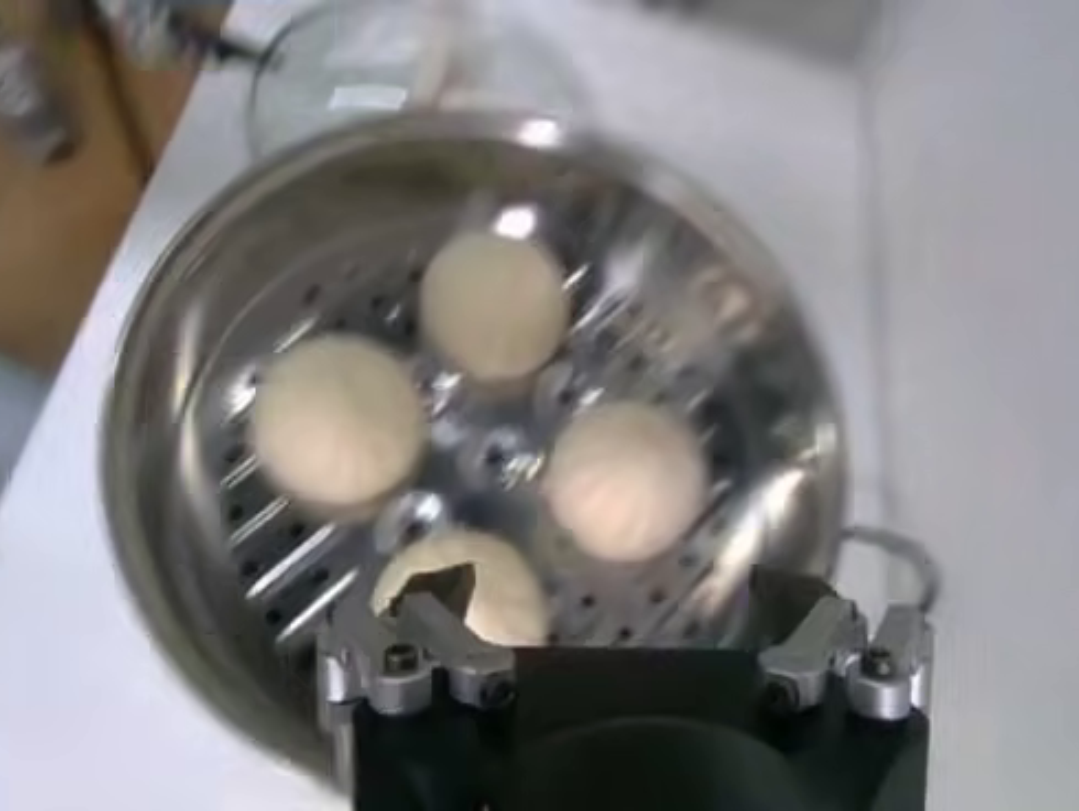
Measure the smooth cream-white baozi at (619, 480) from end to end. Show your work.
Physical span ≈ 7.6 cm
Edge pixels: (549, 463), (702, 501)
Span in the image = sqrt((702 - 549)^2 + (501 - 463)^2) = 158 px
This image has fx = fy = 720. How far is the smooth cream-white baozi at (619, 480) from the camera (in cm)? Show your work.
Distance = focal length * physical span / span in the image = 720 * 7.6 / 158 = 34.6 cm
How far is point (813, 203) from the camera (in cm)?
67.3
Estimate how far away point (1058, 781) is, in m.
0.377
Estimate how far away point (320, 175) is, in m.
0.327
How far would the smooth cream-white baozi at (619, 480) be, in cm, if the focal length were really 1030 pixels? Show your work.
Distance = focal length * physical span / span in the image = 1030 * 7.6 / 158 = 49.5 cm
